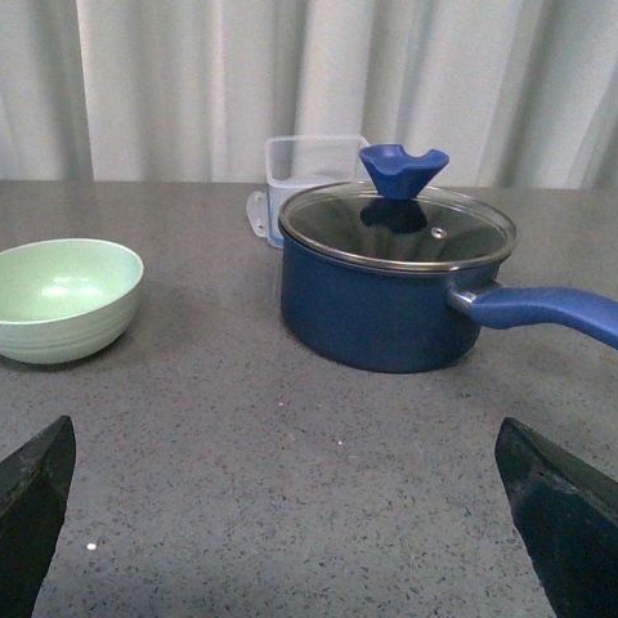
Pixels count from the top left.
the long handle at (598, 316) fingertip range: 9.0 inches
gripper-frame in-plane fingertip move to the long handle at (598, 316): 6.7 inches to the right and 2.2 inches down
